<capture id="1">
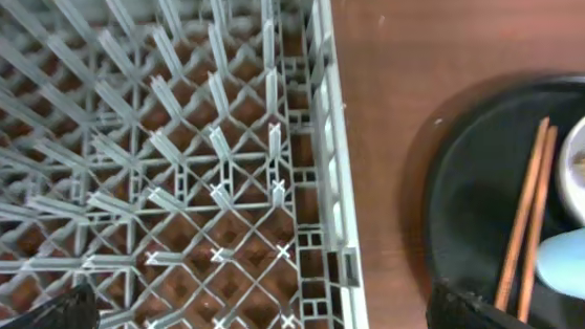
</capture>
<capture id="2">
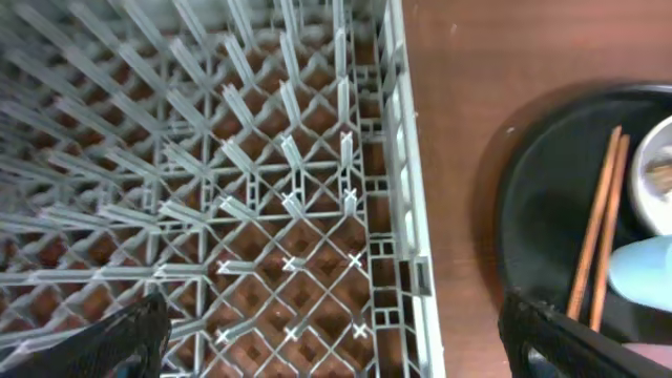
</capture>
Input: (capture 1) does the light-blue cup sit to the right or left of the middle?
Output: Right
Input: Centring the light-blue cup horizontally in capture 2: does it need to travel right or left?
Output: Left
